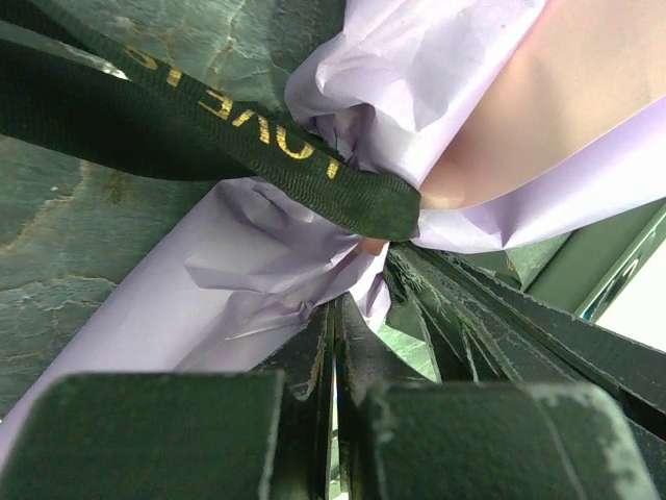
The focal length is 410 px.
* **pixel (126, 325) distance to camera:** 12 centimeters
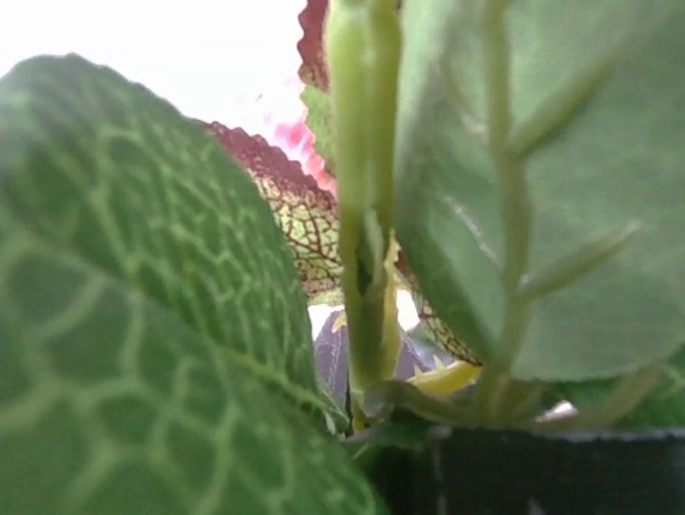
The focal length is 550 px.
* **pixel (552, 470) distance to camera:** 3 centimeters
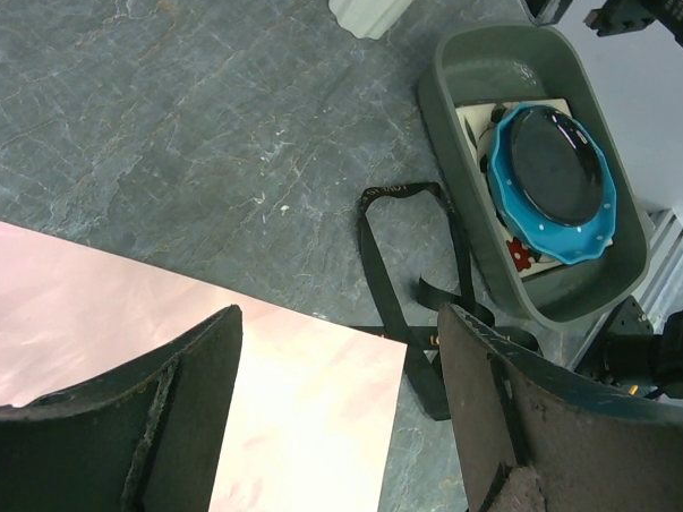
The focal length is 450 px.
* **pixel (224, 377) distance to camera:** 13 centimeters
